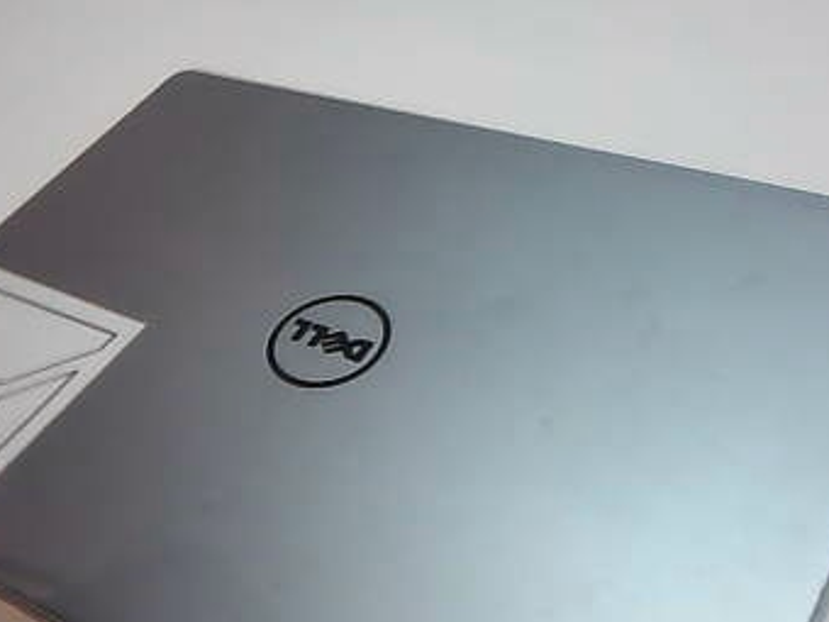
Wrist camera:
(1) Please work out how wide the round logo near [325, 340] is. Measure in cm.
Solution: Roughly 4.0 cm
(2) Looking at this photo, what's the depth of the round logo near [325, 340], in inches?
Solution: Roughly 13.7 in
